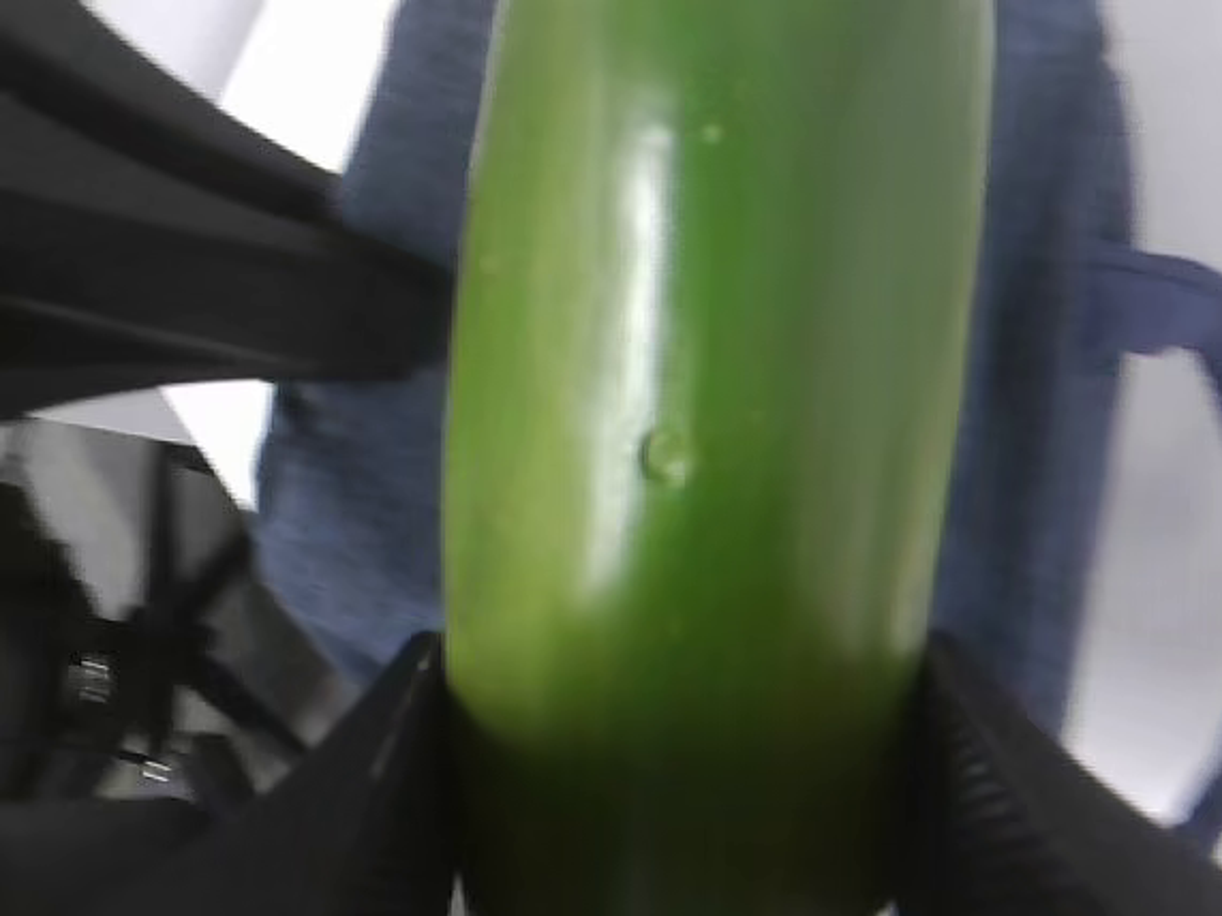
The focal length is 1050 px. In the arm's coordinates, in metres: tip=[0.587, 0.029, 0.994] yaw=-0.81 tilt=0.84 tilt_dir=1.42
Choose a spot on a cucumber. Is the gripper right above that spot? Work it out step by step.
Cucumber: at (707, 429)
Where the gripper would land: (679, 695)
Error right in the picture ≈ 0.026 m
Error up in the picture ≈ 0.021 m
Picture right, in the arm's axes = (cos(yaw), sin(yaw)) = (cos(-0.81), sin(-0.81)) = (0.689, -0.724)
Picture up, in the arm's axes = (-sin(yaw), cos(yaw)) = (0.724, 0.689)
Move = error right · picture right + error up · picture up = 0.026 · (0.689, -0.724) + 0.021 · (0.724, 0.689) = (0.033, -0.004) m
Target = tip + move = (0.587, 0.029) + (0.033, -0.004) = (0.620, 0.025) m
Distance to move = √(0.033² + (-0.004)²) = 0.033 m
Lined up (within 0.02 m)? 0.033 ≥ 0.02, so no
